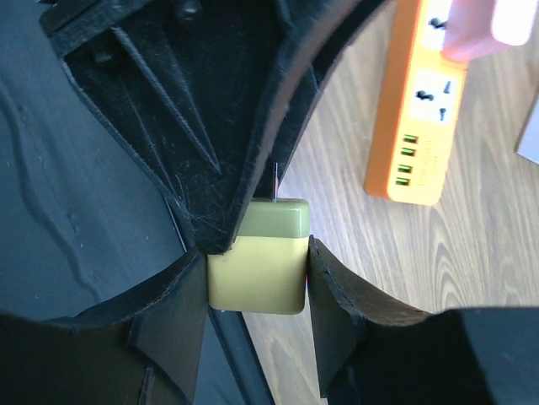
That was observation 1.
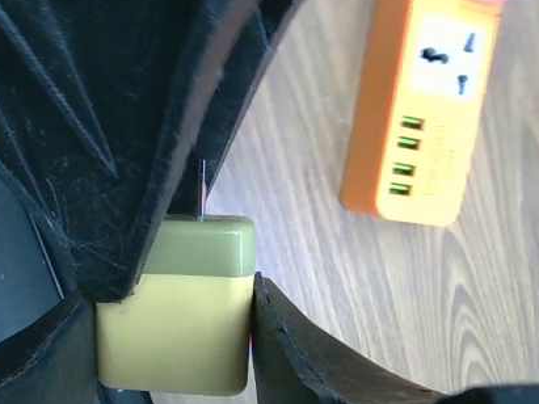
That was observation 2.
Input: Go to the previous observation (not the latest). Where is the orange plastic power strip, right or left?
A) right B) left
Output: A
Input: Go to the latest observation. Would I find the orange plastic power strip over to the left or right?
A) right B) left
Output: A
